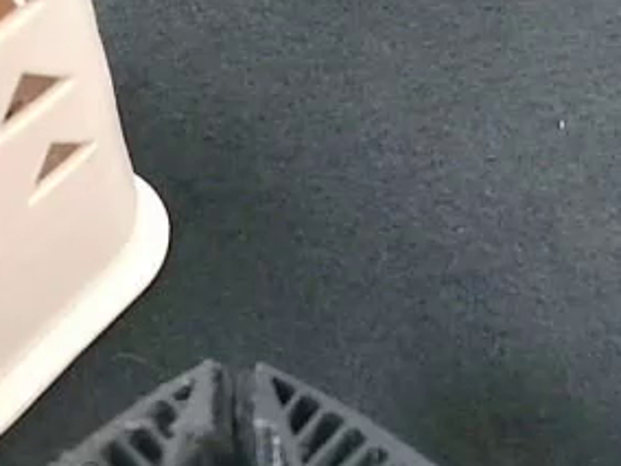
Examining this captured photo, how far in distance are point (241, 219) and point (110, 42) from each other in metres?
0.056

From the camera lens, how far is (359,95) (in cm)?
21.4

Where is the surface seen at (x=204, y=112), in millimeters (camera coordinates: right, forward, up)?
(-23, 212, 26)

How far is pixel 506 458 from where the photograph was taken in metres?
0.171

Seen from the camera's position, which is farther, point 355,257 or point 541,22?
point 541,22

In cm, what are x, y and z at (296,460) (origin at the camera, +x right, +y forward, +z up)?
(-0.2, 11.4, -2.6)

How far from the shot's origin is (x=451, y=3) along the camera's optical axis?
22.7 cm

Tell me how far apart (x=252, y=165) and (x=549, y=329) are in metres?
0.068

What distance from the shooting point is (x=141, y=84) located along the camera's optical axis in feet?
0.709

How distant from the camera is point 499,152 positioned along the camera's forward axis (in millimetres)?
205

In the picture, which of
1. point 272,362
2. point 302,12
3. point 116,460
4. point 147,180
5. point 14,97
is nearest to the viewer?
point 116,460

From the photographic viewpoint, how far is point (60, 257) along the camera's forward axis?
0.548ft

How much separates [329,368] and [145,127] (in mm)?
67

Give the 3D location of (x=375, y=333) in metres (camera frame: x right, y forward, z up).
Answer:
(0.012, 0.184, -0.019)

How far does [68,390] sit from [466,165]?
90 millimetres

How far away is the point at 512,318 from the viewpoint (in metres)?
0.186

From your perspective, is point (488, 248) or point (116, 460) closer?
point (116, 460)

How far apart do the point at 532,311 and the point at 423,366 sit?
0.024m

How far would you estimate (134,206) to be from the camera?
0.602 feet

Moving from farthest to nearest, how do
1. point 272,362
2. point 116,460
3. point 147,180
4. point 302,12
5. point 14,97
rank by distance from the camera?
point 302,12 → point 147,180 → point 272,362 → point 14,97 → point 116,460

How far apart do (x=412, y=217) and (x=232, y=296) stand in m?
0.039

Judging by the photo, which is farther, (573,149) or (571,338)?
(573,149)

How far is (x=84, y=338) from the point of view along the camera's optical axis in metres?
0.182
